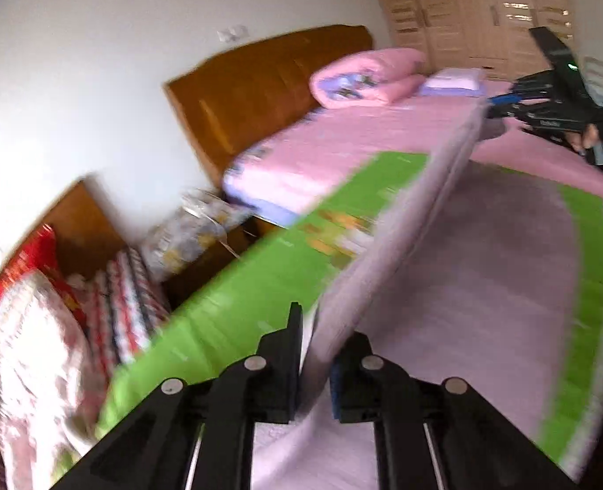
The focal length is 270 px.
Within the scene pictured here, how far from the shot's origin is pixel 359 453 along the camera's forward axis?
211 mm

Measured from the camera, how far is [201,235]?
1156mm

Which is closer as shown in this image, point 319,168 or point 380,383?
point 380,383

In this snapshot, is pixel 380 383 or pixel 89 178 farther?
pixel 89 178

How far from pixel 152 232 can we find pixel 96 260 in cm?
36.6

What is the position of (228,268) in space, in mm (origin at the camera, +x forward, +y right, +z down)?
(1302, -356, 117)

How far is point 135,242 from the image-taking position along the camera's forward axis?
1.337 meters

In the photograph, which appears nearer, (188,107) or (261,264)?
(261,264)

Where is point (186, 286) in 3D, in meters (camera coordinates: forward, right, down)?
(1.181, -0.537, 0.191)

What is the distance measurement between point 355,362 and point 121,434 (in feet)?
0.258

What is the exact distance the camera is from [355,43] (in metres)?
1.776

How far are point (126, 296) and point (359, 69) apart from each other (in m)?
1.589

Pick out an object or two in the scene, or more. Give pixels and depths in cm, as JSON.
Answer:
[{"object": "mauve pants", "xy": [485, 290], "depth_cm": 29.0}, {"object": "rolled pink quilt", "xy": [366, 78], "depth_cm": 126.5}, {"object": "pink bed", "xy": [340, 149], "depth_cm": 102.7}, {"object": "green mat", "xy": [247, 290], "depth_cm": 44.8}]

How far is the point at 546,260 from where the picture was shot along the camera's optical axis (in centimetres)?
27.1

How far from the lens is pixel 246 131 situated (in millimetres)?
1418

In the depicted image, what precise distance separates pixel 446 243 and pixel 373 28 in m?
2.745

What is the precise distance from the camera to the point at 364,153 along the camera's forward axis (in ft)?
3.043

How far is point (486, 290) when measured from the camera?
11.42 inches
